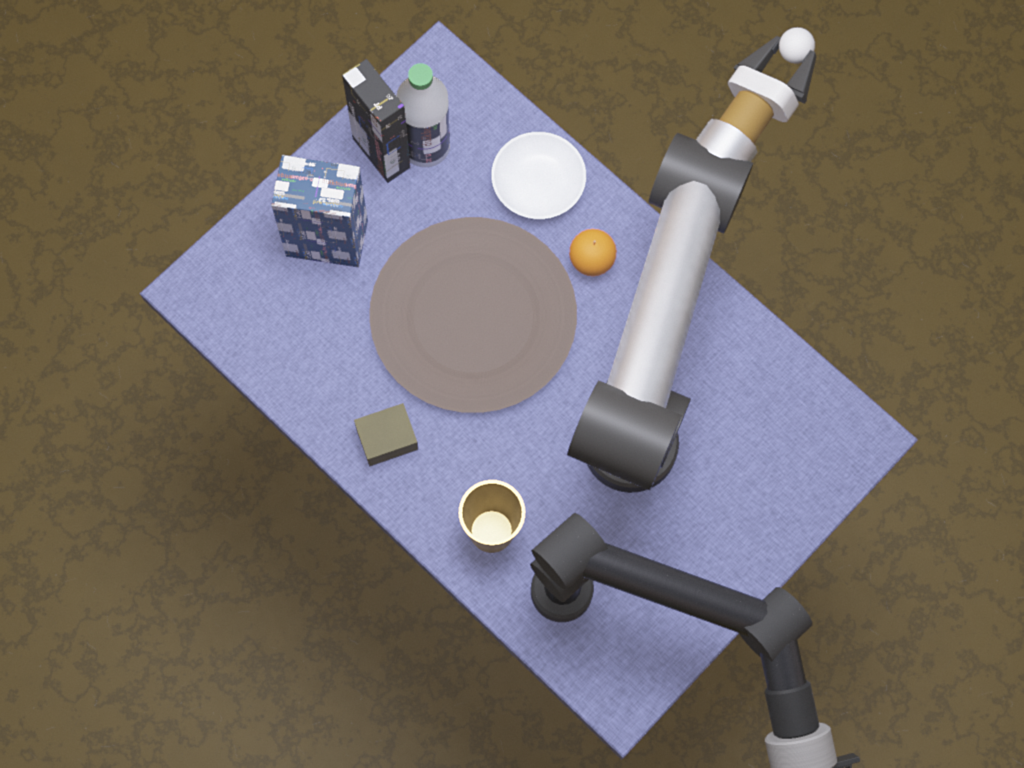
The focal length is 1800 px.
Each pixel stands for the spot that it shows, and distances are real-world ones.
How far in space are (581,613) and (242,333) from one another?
0.568 m

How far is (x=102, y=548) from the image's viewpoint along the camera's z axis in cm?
314.6

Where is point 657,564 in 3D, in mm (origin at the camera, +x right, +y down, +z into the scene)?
(162, 201, 2003)

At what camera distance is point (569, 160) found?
2.390 meters

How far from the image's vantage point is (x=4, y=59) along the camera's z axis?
342.7 cm

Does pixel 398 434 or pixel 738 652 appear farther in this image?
pixel 738 652

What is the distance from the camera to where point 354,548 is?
3.152m

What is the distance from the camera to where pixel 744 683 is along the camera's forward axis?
3091mm

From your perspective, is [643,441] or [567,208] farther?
[567,208]

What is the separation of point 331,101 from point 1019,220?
1309 millimetres

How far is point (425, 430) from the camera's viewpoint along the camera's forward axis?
7.510 ft

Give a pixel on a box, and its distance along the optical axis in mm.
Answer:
(377, 120), 2218 mm

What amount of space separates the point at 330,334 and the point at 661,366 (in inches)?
20.56

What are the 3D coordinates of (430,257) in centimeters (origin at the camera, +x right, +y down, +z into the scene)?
(-10.6, -16.5, 234.9)

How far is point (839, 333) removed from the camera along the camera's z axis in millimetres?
3285

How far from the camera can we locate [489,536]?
88.38 inches

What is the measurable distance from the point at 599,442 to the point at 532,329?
1.373 feet

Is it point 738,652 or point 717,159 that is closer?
point 717,159
